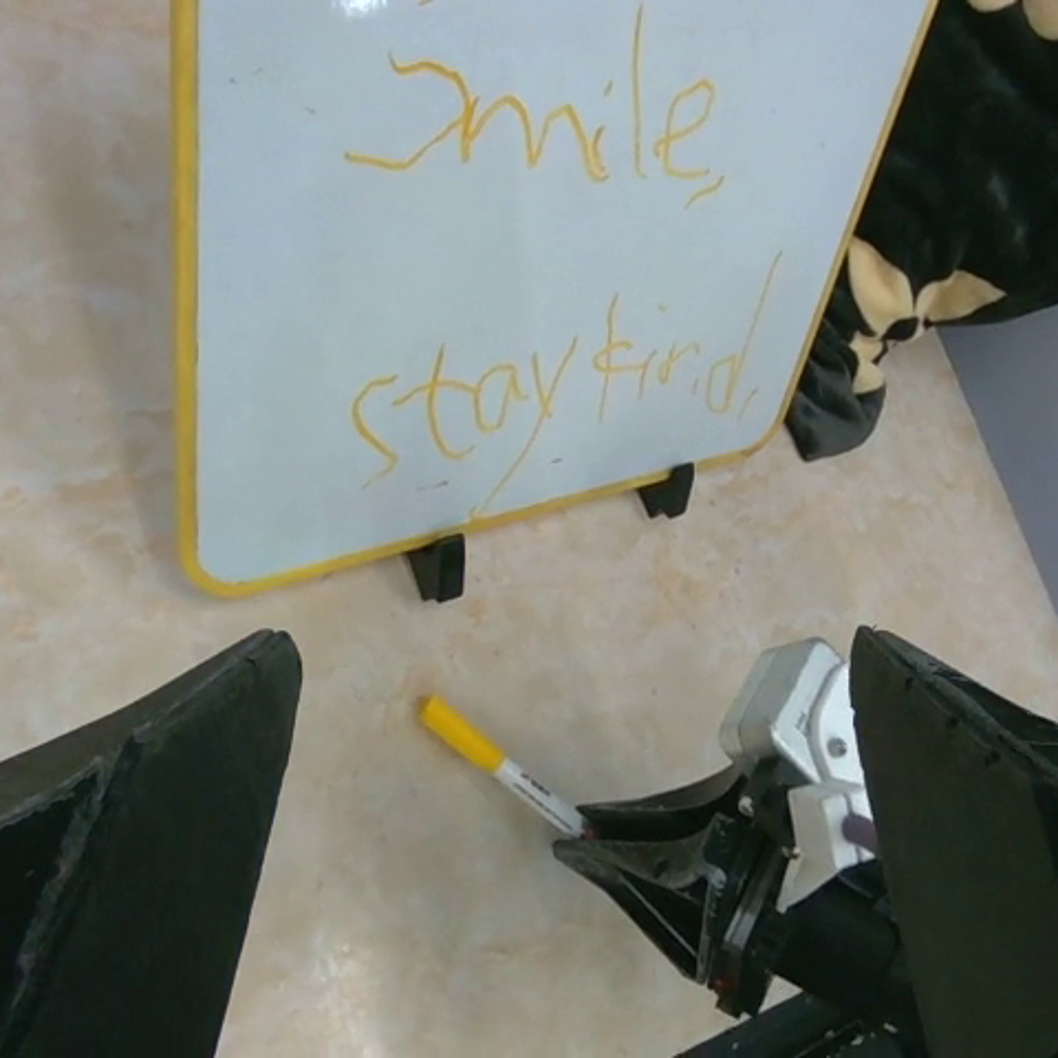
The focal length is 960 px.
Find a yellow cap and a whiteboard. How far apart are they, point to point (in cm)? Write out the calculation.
Yellow cap: at (446, 721), depth: about 39.7 cm
Whiteboard: at (516, 197), depth: about 34.2 cm
Difference across the image: about 20.2 cm
Depth difference = 39.7 - 34.2 = 5.5 cm
Straight-line distance = sqrt(difference across the image^2 + depth difference^2) = sqrt(20.2^2 + 5.5^2) = 20.9 cm
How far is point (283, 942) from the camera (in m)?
0.340
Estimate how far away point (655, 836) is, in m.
0.376
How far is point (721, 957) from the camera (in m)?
0.326
